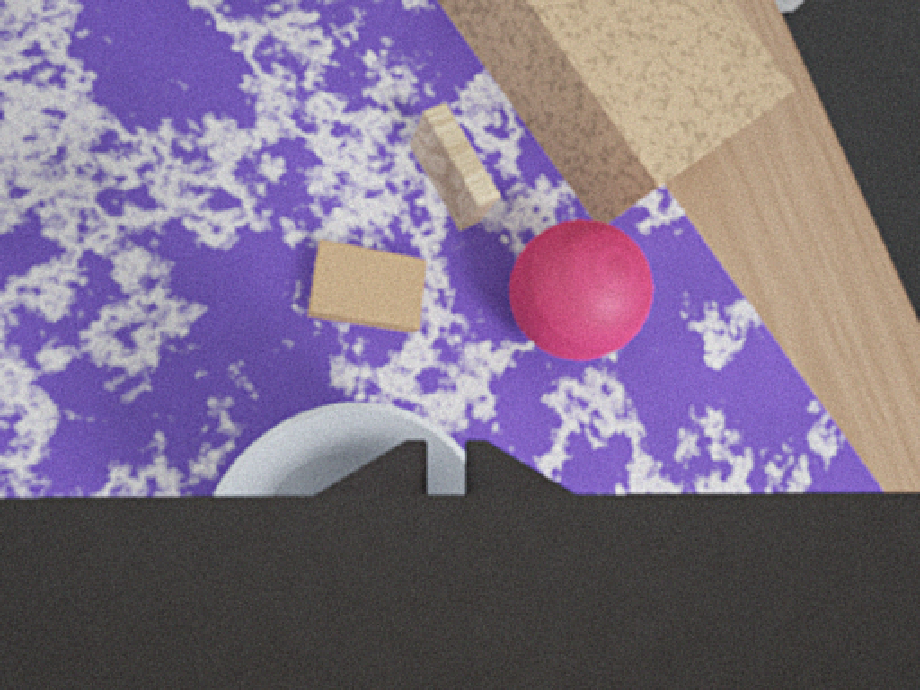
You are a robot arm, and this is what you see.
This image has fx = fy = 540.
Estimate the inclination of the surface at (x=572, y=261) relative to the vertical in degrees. approx. 55 deg
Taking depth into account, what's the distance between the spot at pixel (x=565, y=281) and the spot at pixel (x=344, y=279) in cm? approx. 9.9 centimetres
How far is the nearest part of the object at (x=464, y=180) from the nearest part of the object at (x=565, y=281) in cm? approx. 2.6 centimetres
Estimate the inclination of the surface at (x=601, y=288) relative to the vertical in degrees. approx. 68 deg
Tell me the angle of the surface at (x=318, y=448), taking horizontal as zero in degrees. approx. 74 deg
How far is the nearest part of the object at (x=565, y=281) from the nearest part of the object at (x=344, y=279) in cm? approx. 4.1 centimetres
